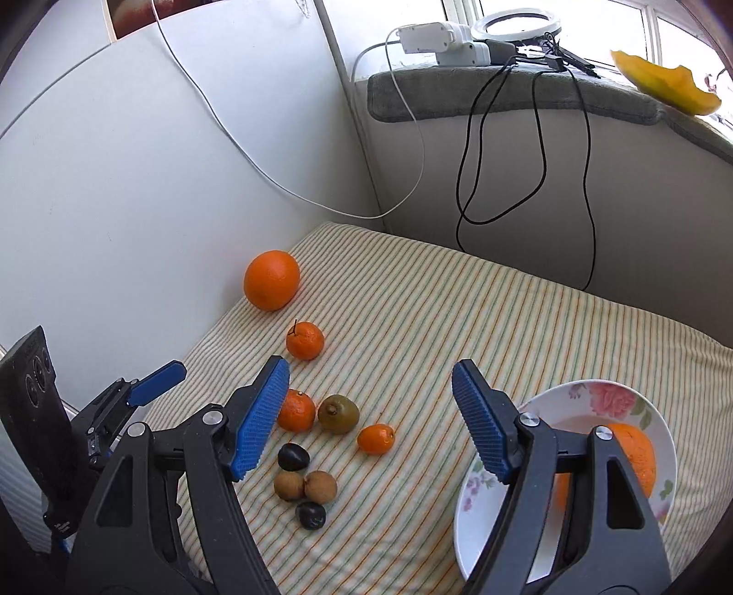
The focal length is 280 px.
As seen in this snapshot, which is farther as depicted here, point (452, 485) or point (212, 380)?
point (212, 380)

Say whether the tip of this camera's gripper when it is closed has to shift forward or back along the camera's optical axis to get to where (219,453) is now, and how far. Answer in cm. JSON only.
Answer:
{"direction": "back", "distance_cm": 7.0}

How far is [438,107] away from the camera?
12.75 inches

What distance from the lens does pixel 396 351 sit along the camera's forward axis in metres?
0.25

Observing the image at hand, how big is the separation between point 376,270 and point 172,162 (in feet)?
0.91

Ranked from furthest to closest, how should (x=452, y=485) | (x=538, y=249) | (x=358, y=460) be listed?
(x=538, y=249) > (x=358, y=460) > (x=452, y=485)

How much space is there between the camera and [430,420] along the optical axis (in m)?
0.20

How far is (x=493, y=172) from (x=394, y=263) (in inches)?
7.38

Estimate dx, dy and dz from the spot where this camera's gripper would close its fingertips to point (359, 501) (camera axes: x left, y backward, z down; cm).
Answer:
(0.8, -3.7, 12.1)

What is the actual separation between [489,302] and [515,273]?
5.2cm

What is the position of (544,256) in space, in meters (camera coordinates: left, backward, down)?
(-0.276, -0.378, -0.053)

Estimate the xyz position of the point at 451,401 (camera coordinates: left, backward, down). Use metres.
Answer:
(-0.066, -0.207, 0.089)

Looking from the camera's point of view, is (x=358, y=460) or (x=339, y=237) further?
(x=339, y=237)

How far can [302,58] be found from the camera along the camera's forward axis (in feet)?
1.00

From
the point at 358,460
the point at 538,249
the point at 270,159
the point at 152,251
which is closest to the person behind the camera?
the point at 358,460

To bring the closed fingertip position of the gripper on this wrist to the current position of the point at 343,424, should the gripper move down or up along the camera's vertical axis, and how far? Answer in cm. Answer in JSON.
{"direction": "down", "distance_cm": 6.8}

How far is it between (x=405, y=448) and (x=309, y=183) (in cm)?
38.0

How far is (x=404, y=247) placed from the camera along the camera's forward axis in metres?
0.34

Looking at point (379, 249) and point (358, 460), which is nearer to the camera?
point (358, 460)

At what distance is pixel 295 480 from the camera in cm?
17.2

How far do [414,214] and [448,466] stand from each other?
412 mm

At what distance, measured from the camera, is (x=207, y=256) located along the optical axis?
12.40 inches

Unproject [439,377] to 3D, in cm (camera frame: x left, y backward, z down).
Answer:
(-5.9, -22.3, 7.3)

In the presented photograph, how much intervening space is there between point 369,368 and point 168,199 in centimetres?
28.7

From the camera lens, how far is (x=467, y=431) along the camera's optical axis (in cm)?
18.6

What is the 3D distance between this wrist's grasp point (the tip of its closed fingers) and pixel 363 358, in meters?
0.13

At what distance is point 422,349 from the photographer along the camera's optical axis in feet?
0.81
